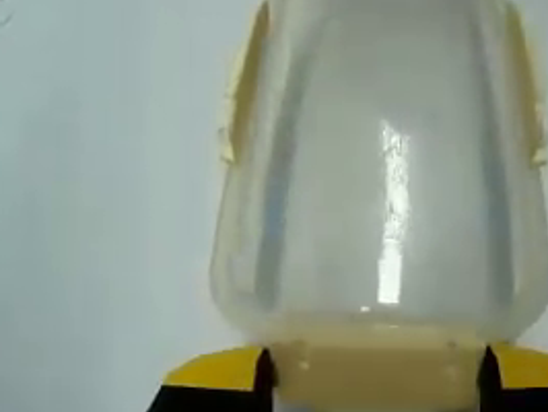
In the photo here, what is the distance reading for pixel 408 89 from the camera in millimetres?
174

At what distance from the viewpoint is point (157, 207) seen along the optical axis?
0.225m

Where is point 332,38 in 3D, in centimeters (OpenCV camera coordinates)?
(2.5, -7.8, 19.2)

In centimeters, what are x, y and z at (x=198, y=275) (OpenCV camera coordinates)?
(-3.7, 3.3, 20.5)

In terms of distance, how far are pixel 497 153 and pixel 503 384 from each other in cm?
10.0

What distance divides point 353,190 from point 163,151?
0.121m

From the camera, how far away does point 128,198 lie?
0.760 ft

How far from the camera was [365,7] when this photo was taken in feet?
0.637

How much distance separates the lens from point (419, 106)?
0.558 ft

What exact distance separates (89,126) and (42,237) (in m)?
0.076

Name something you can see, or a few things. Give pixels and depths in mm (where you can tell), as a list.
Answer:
- white table (62, 161): 256 mm
- clear plastic container (380, 161)
- yellow end latch (373, 382): 117 mm

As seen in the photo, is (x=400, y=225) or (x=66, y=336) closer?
(x=400, y=225)

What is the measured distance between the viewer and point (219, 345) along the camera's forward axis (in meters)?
0.189

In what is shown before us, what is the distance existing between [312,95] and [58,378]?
0.196m

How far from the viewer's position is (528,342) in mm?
154

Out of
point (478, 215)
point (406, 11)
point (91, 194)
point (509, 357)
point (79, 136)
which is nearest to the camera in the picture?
point (509, 357)

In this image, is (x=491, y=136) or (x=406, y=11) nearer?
(x=491, y=136)

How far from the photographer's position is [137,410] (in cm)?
18.6
